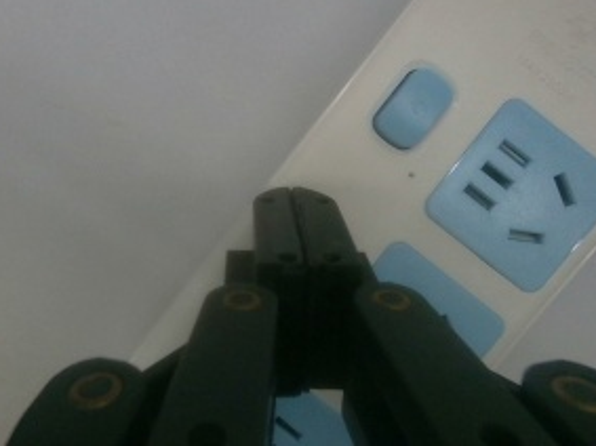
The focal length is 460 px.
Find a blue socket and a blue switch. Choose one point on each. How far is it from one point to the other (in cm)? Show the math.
Blue socket: pixel (523, 194), depth: about 10.7 cm
Blue switch: pixel (413, 108), depth: about 10.6 cm
Offset in the image plane: about 3.3 cm
Depth offset = 10.7 - 10.6 = 0.1 cm
Straight-line distance = sqrt(offset in the image plane^2 + depth offset^2) = sqrt(3.3^2 + 0.1^2) = 3.3 cm
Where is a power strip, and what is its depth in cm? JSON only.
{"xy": [352, 184], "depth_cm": 10.9}
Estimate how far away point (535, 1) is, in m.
0.11
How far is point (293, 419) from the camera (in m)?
0.11
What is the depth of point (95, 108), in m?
0.14
